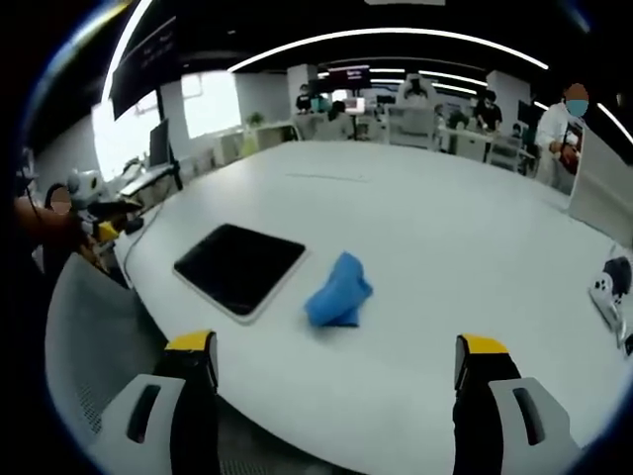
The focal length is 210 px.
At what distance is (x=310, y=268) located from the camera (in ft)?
1.00

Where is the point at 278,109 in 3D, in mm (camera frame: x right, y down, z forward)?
(-1534, -4201, 5500)

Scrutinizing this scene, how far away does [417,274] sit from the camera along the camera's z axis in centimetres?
28.0

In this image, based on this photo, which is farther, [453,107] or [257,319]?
[453,107]

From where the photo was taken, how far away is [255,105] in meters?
4.85

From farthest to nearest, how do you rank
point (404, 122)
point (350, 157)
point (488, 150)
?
point (488, 150) → point (404, 122) → point (350, 157)

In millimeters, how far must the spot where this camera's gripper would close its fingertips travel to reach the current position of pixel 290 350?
112

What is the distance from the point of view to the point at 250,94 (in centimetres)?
457.9

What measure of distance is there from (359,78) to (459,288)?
3094 mm

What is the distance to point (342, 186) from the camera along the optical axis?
556 millimetres

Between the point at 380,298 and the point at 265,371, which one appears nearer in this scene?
the point at 265,371

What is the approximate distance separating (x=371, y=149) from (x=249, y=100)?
569.1 centimetres

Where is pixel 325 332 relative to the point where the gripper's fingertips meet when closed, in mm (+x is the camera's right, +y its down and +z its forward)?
(-12, 47, 93)

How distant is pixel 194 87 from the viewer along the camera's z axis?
319.6 cm

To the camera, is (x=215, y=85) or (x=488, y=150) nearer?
(x=488, y=150)

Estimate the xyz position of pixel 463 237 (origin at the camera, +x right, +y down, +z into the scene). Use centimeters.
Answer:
(26.3, -1.0, 34.0)

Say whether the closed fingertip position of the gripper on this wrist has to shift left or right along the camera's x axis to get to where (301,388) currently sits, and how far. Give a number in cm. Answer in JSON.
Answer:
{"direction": "left", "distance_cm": 3.7}

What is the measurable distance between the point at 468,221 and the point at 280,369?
1.479 feet

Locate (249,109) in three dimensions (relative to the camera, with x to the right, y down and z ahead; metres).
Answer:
(-2.189, -3.769, 4.746)

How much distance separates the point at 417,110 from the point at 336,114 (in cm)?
96.7

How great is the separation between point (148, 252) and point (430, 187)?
77.7 cm

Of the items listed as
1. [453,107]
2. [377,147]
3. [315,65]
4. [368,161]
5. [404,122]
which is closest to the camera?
[368,161]

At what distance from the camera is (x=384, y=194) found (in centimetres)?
50.2

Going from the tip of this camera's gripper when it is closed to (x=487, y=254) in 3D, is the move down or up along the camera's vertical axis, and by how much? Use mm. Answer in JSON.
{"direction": "up", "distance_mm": 33}

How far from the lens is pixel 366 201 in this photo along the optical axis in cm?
47.5

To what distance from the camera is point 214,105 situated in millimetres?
3849

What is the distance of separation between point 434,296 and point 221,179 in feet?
2.75
